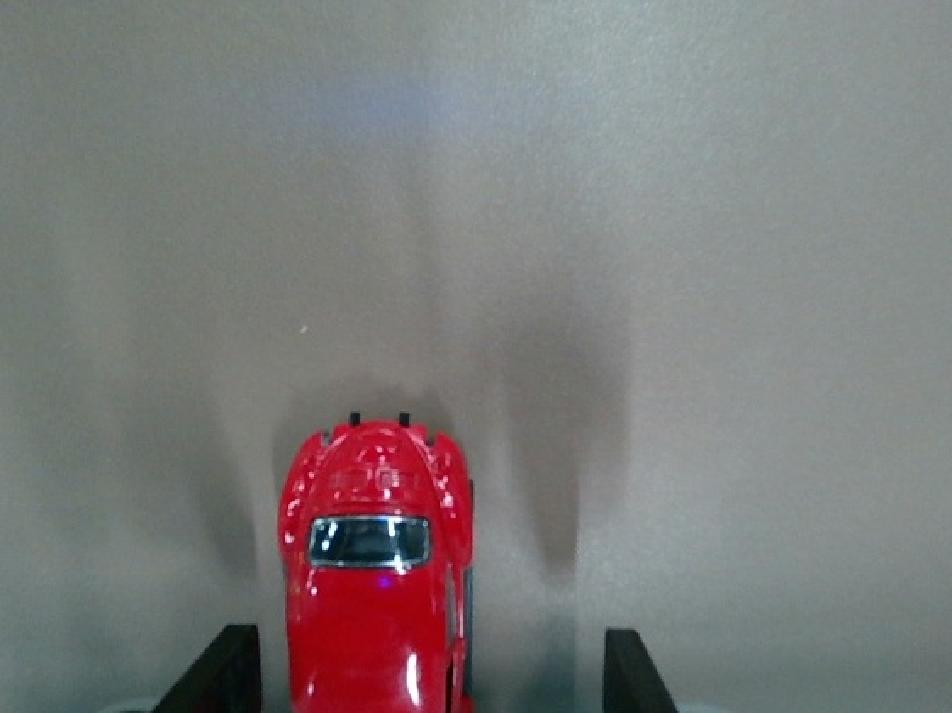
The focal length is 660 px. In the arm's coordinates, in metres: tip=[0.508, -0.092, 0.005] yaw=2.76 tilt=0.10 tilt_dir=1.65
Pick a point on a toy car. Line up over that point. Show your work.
Toy car: pixel (377, 499)
Going straight down, the gripper lands at: (437, 649)
Gap right in the picture ≈ -0.010 m
Gap up in the picture ≈ 0.048 m
Picture right, in the arm's axes = (cos(yaw), sin(yaw)) = (cos(2.76), sin(2.76)) = (-0.928, 0.372)
Picture up, in the arm's axes = (-sin(yaw), cos(yaw)) = (-0.372, -0.928)
Move = gap right · picture right + gap up · picture up = -0.010 · (-0.928, 0.372) + 0.048 · (-0.372, -0.928) = (-0.009, -0.048) m
New position = tip + move = (0.508, -0.092) + (-0.009, -0.048) = (0.499, -0.140) m
Length of the move = √((-0.009)² + (-0.048)²) = 0.049 m
Lined up already (within 0.02 m)? 0.049 ≥ 0.02, so no
